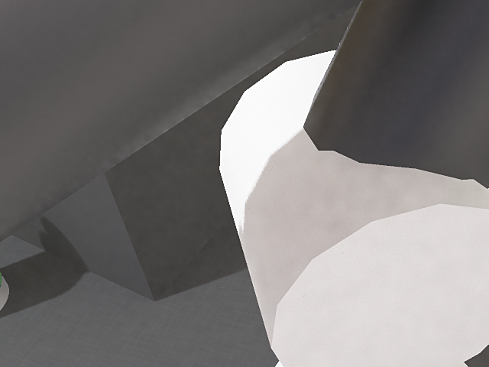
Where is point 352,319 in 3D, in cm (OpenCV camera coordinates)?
(3.8, 4.8, 22.8)

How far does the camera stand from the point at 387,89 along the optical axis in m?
0.211

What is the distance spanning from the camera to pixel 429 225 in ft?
0.678

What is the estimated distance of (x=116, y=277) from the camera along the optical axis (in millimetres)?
520

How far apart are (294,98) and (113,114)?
0.131 m

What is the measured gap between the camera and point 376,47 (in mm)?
212

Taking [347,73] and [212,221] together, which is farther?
[212,221]

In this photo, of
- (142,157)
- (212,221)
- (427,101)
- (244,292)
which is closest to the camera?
(427,101)

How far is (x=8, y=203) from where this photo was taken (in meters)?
0.148

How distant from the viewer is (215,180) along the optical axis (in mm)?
534

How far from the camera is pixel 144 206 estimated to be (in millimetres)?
467

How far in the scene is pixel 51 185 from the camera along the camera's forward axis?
15.2 centimetres

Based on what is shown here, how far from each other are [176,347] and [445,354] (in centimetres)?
25.7

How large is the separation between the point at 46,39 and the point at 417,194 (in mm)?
127

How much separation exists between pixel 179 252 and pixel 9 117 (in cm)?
39.0

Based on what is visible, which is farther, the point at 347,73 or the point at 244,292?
the point at 244,292

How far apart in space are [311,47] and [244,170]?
0.374 metres

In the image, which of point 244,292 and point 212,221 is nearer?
point 244,292

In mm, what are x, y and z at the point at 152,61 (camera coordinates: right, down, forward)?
(-20, -26, 138)

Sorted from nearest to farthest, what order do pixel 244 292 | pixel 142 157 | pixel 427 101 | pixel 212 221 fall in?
pixel 427 101, pixel 142 157, pixel 244 292, pixel 212 221

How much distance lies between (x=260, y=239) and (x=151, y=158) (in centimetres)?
23.6

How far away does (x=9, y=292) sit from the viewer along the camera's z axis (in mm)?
542

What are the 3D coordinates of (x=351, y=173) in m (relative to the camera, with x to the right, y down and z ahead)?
(0.036, -0.003, 0.219)
